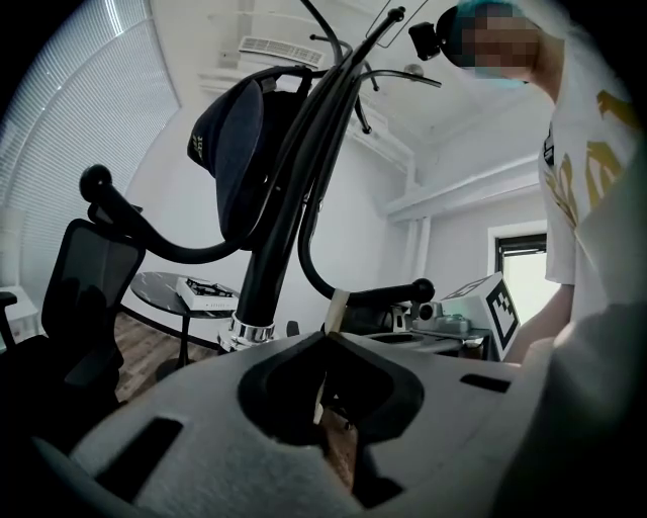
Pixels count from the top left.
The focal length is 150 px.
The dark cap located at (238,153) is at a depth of 0.07 meters.
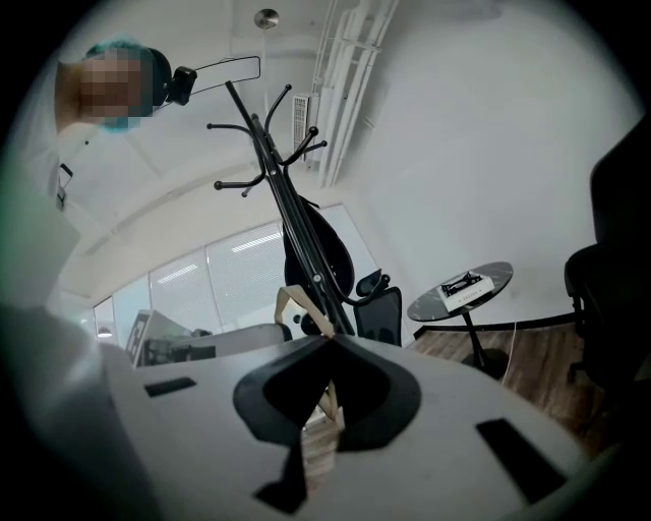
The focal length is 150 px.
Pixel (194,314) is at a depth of 1.47 meters.
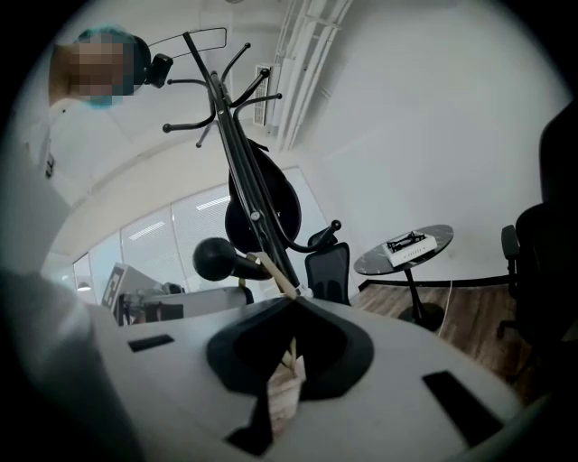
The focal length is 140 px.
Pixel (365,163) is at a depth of 1.42 meters.
